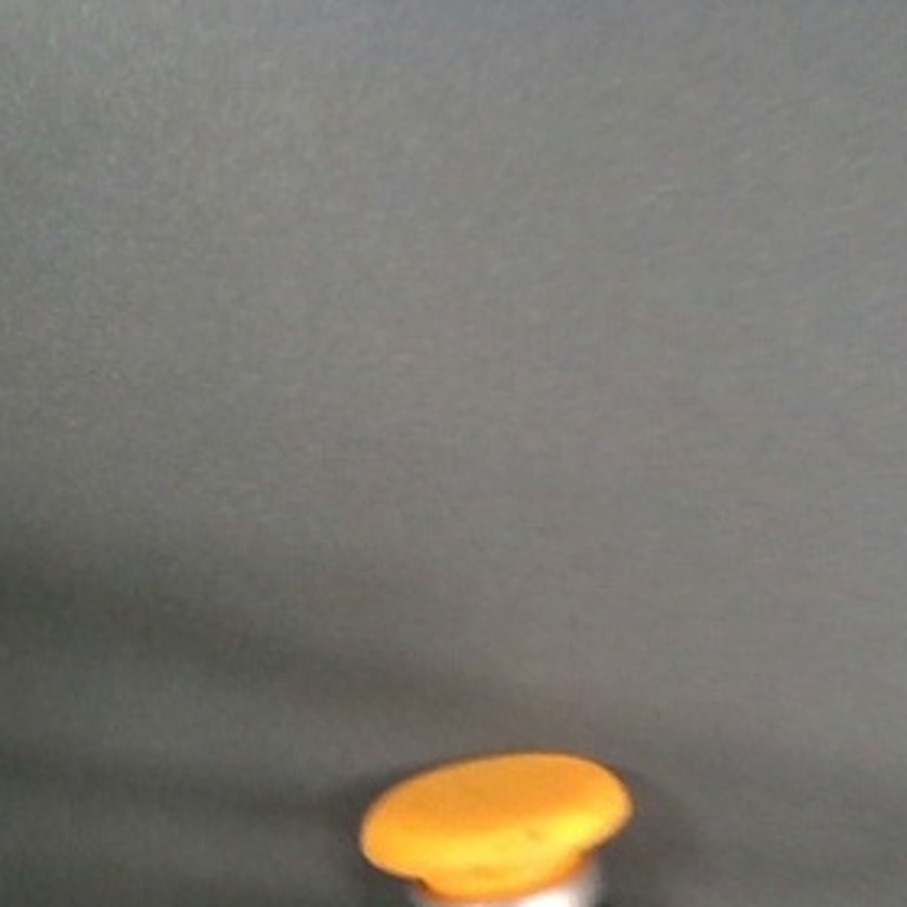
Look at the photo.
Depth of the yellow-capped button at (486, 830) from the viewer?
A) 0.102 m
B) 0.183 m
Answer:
B
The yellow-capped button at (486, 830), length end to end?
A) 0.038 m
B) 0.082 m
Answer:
A
